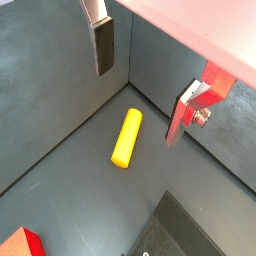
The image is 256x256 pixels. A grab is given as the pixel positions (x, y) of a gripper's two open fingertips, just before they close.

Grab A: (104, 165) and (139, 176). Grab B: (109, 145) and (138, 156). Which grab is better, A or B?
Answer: B

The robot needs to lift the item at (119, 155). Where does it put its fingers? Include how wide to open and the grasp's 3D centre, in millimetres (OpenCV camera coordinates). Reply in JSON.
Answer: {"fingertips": [[115, 134], [140, 144]], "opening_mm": 56, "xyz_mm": [6, 16, 330]}

